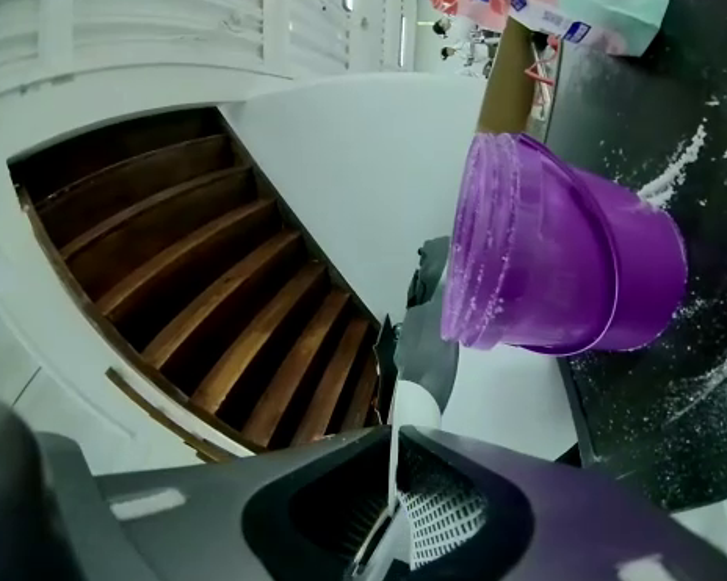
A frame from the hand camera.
Prompt: If I'm looking through this camera, how far away is the spoon at [411, 406]?
Response: 11.7 cm

Prompt: What's the straight distance from the tub at [561, 252] over to the spoon at [411, 406]?
Response: 11.3 cm

Prompt: Is pixel [569, 390] located more distant from the camera compared to the tub at [561, 252]? Write 1 for yes and 0 for no.
Response: 1

Prompt: need distance pixel [491, 218] to pixel [281, 171]
Response: 160.8 cm

Prompt: Pixel [491, 218] vs pixel [323, 216]: is the first one farther from the camera? Write 1 for yes and 0 for no.
Response: 0

Prompt: Seen from the camera, which is farther off, pixel [431, 313] or pixel [428, 157]?
Response: pixel [428, 157]

Prompt: Could you check which is nearer to the camera, pixel [602, 354] or pixel [281, 171]?
Response: pixel [602, 354]

Prompt: how far pixel [428, 157] from pixel [602, 354]
Response: 128.0 cm

